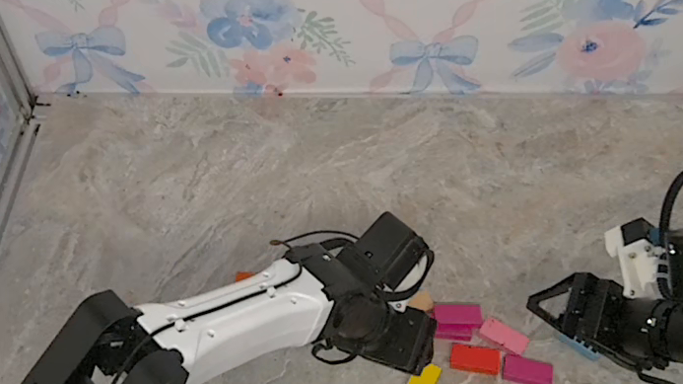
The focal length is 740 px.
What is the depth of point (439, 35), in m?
1.187
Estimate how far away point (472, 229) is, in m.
1.076
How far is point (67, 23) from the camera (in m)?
1.160
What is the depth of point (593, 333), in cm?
71.9
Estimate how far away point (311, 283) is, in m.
0.636
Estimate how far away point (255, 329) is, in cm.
56.4
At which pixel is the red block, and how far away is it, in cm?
(468, 357), 94.6 cm
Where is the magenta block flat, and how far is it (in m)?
(517, 367), 0.935 m
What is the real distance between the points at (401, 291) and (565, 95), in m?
0.660
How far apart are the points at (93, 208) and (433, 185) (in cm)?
51.3
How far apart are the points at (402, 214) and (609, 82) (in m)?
0.460
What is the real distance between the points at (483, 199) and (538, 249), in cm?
11.0
